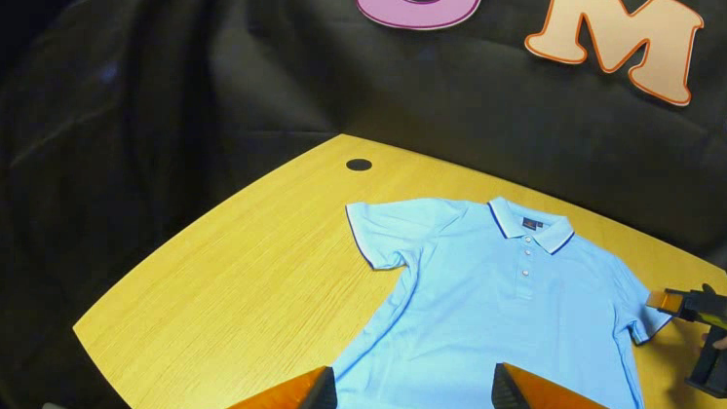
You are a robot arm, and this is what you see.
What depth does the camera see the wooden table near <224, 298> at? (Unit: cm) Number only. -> 36.7
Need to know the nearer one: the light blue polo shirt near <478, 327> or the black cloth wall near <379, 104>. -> light blue polo shirt
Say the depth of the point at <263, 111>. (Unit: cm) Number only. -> 76.4
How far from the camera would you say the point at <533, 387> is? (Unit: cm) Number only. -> 9.3
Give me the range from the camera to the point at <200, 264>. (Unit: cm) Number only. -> 42.0
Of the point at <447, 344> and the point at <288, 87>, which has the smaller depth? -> point at <447, 344>
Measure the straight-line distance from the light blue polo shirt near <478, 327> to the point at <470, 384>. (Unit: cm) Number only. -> 8.2
